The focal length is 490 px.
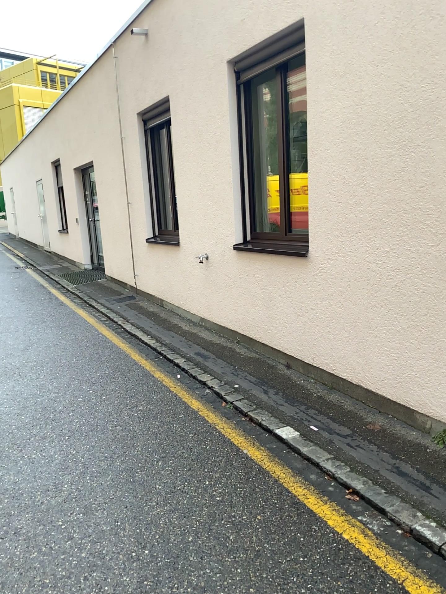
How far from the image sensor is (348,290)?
140 inches

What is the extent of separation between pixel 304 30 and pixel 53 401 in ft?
11.0

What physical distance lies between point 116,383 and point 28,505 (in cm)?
169

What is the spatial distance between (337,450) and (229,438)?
2.26 feet

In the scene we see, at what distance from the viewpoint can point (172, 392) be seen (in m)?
4.03

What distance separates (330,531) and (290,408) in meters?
1.31

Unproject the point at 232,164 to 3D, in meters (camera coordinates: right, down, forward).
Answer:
(0.10, -1.20, 4.72)

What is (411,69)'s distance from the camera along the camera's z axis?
2.82 meters

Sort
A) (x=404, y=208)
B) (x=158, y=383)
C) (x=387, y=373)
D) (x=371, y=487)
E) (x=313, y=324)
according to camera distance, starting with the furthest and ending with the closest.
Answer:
(x=158, y=383), (x=313, y=324), (x=387, y=373), (x=404, y=208), (x=371, y=487)

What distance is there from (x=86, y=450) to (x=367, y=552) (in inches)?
69.5

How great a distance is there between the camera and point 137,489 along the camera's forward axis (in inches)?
106

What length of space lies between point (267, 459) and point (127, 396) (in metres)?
1.42

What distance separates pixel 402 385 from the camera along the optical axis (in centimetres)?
324

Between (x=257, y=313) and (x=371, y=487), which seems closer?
(x=371, y=487)

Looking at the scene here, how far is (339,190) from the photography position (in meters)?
3.48

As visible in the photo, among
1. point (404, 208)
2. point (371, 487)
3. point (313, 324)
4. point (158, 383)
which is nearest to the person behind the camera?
point (371, 487)

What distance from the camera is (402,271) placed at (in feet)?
10.1

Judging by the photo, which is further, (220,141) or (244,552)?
(220,141)

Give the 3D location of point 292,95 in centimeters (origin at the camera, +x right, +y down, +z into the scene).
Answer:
(61, -169, 427)

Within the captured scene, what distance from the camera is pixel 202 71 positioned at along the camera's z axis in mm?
4914

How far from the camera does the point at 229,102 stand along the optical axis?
15.2 ft

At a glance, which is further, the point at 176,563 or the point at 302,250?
the point at 302,250

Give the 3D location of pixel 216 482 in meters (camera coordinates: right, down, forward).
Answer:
(-0.03, 1.07, 2.74)
